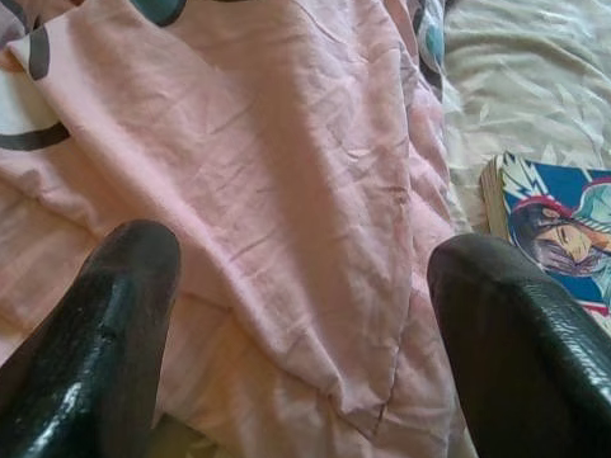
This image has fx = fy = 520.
Question: Is the surface at (532, 130) at a shallower depth than the surface at (543, 298)?
(A) No (B) Yes
Answer: (A)

Question: Depth-wise, the surface at (306, 390) or the surface at (443, 307): which comes first?
(A) the surface at (306, 390) (B) the surface at (443, 307)
Answer: (B)

Question: Please tell me the depth of the surface at (164, 198) as seen from the camera.
(A) 37.7 cm (B) 23.7 cm
Answer: (B)

Question: depth from camera for the surface at (391, 80)
(A) 30.1 cm (B) 20.2 cm
Answer: (A)

